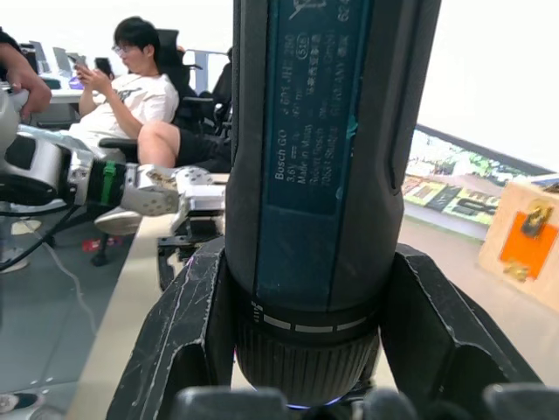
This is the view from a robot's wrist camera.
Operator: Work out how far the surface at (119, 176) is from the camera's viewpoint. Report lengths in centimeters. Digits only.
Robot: 40.8
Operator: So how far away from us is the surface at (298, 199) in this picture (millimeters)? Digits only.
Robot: 62
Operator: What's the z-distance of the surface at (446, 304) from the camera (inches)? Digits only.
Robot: 2.5
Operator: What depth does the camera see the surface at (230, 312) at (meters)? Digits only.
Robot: 0.078
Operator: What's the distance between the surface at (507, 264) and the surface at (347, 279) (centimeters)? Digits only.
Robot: 48.1
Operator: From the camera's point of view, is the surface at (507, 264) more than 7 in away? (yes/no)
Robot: Yes
